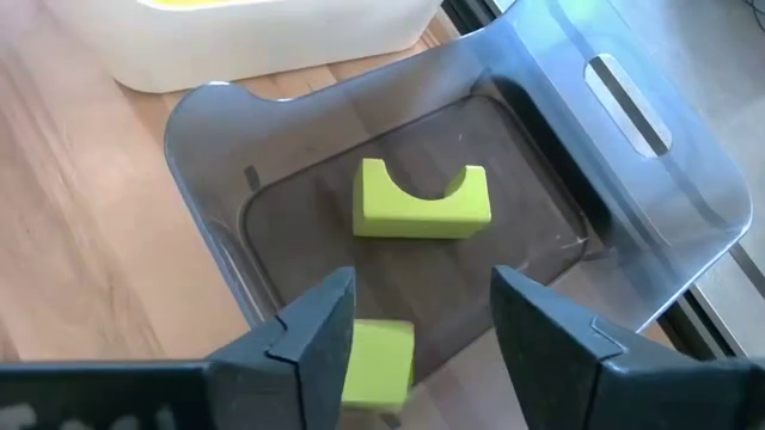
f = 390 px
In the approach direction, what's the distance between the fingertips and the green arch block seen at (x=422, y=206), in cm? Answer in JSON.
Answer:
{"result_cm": 7.2}
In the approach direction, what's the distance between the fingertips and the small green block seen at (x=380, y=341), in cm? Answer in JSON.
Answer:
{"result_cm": 3.2}
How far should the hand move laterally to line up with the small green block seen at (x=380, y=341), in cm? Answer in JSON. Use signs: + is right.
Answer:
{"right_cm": -1.4}
